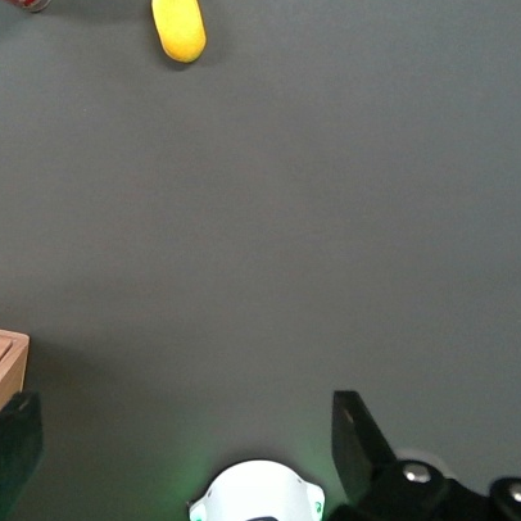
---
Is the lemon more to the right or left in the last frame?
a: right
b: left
b
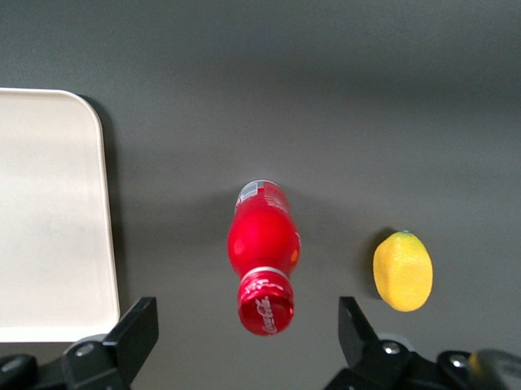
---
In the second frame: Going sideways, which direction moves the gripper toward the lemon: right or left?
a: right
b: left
a
